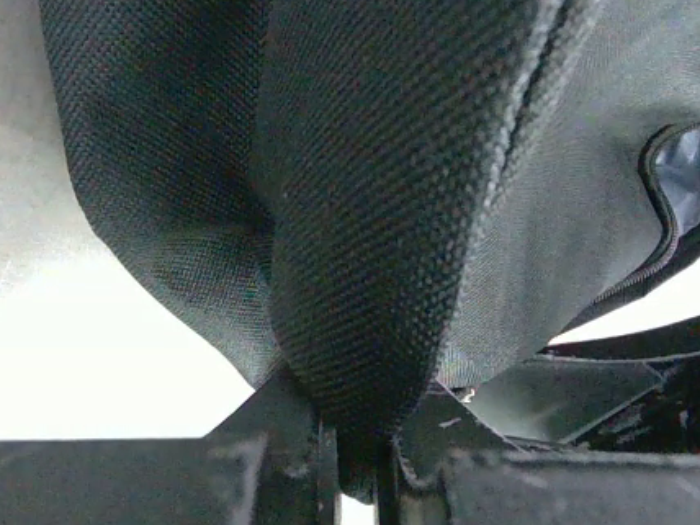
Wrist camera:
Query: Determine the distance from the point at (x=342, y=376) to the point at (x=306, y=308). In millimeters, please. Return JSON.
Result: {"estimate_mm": 11}
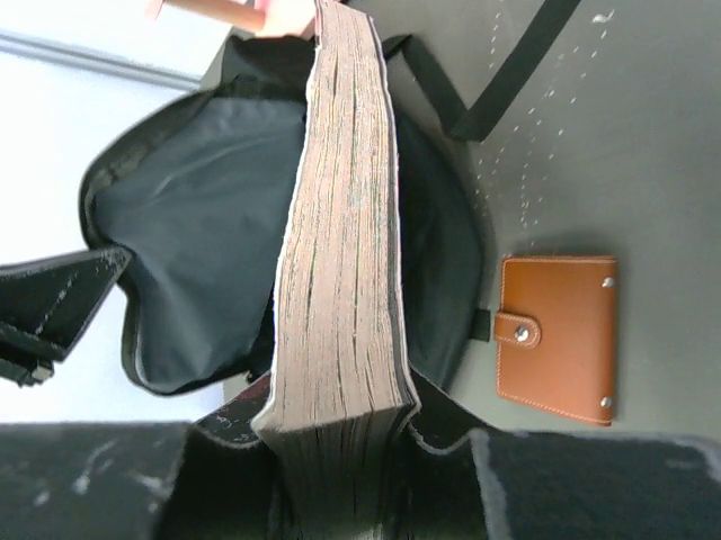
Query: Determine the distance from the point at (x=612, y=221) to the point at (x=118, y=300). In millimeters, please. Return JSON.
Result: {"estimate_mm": 830}
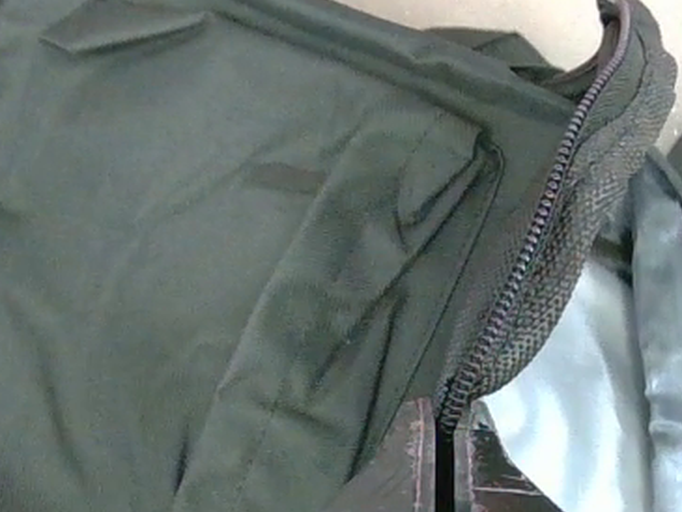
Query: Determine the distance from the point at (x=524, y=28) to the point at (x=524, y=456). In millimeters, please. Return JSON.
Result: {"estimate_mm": 237}
